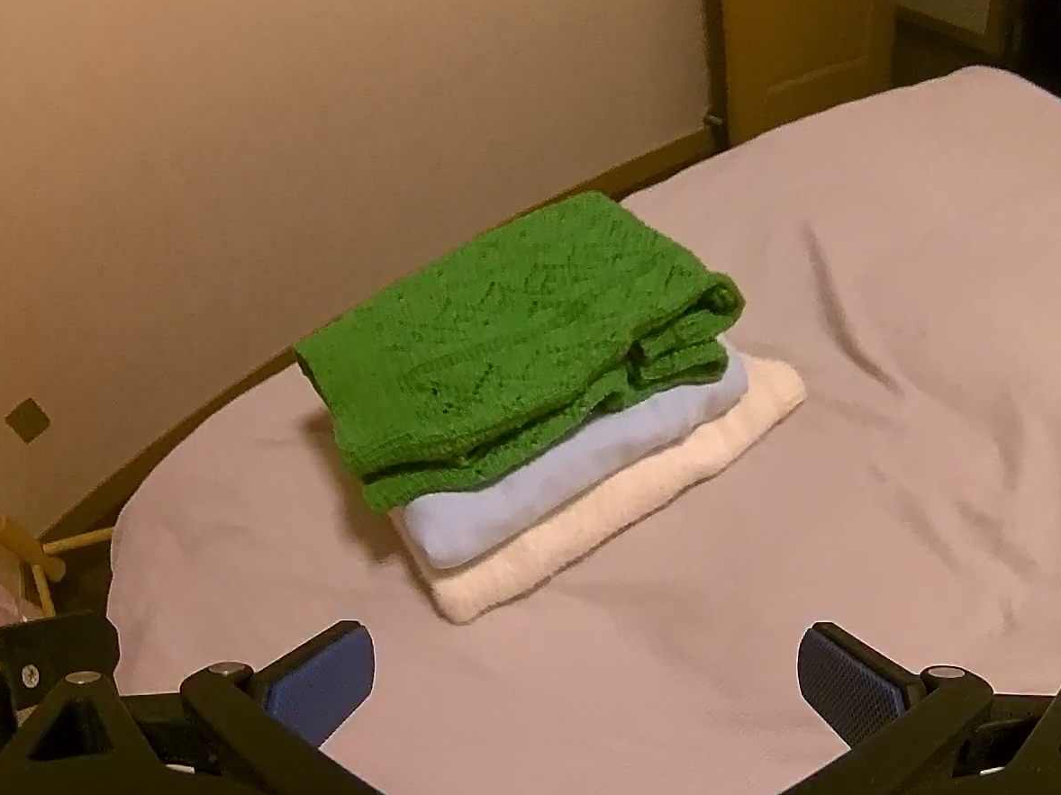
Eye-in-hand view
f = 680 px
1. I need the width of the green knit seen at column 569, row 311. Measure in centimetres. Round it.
27 cm.
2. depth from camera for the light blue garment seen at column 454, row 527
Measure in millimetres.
419 mm.
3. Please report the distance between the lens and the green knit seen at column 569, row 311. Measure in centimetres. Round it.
45 cm.
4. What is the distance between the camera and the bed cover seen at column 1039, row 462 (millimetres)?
440 mm.
